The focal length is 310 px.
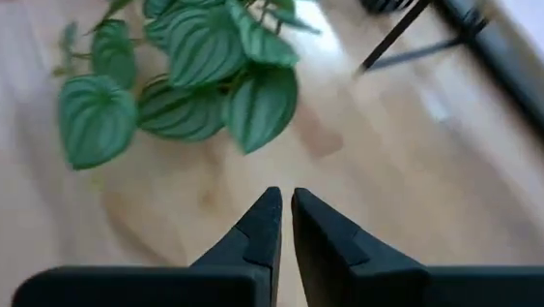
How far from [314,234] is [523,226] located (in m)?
0.409

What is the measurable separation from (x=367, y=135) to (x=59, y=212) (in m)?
0.299

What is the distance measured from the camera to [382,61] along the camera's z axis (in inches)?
15.90

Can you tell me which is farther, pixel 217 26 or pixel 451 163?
pixel 451 163

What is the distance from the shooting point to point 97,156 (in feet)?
0.596

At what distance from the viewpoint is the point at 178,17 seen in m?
0.205

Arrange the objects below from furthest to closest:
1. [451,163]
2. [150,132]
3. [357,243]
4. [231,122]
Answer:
[451,163]
[150,132]
[231,122]
[357,243]

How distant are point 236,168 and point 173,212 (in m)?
0.068

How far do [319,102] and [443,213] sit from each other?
0.585 feet

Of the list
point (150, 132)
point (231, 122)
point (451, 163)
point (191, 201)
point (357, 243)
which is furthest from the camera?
point (451, 163)

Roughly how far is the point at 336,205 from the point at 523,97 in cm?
34.7

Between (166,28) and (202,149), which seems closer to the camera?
(166,28)

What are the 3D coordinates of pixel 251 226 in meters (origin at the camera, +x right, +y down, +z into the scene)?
(-0.005, 0.017, 0.076)

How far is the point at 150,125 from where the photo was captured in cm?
22.7

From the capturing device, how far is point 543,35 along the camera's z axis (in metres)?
0.250

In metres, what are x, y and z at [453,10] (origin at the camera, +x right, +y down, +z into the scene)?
(0.276, -0.217, 0.478)

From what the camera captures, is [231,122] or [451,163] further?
[451,163]

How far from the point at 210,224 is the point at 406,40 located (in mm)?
364

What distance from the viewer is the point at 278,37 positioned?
0.635ft

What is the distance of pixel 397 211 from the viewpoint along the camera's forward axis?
1.062ft

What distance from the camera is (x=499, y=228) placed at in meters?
0.355

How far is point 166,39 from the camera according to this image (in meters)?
0.209

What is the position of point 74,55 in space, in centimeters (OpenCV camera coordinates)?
(-18.4, -9.1, 28.5)
